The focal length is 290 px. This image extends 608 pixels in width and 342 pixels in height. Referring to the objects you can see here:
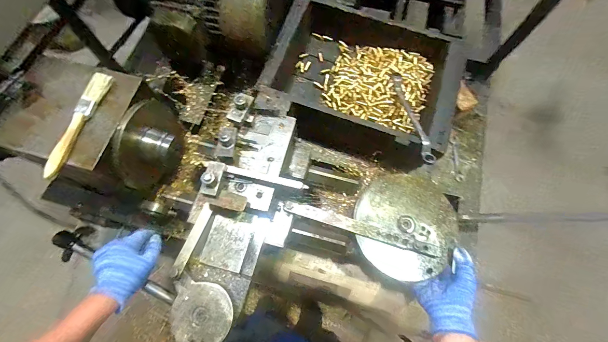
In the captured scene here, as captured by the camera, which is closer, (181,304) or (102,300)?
(102,300)

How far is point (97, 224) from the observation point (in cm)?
70.3

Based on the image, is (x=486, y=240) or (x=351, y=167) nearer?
(x=351, y=167)

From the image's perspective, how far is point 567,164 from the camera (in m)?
1.50

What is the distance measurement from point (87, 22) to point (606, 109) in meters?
2.01

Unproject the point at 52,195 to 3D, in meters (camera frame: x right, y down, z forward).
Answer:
(-0.601, 0.058, 0.693)

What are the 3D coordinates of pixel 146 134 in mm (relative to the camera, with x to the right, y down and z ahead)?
(-250, -57, 461)

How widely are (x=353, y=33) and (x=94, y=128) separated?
652mm

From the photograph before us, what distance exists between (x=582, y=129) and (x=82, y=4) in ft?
6.71

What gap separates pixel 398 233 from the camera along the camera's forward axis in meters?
0.52

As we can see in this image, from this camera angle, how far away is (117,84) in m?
0.43

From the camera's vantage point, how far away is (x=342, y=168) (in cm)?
72.9

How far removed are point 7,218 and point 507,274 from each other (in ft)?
7.10

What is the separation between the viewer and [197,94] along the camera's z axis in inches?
26.65

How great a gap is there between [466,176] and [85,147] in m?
0.77

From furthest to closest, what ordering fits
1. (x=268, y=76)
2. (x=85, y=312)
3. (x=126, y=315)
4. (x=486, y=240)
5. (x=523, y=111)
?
(x=523, y=111) → (x=486, y=240) → (x=126, y=315) → (x=268, y=76) → (x=85, y=312)

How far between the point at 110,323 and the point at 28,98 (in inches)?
45.79

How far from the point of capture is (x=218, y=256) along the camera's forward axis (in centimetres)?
49.1

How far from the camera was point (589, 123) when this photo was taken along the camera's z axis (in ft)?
4.65

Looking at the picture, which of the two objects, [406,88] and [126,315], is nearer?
[406,88]

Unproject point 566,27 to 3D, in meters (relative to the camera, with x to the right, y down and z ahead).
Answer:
(1.265, -0.690, 1.396)

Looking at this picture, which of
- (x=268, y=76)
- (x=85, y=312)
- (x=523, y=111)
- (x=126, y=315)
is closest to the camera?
(x=85, y=312)

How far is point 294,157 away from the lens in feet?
1.87
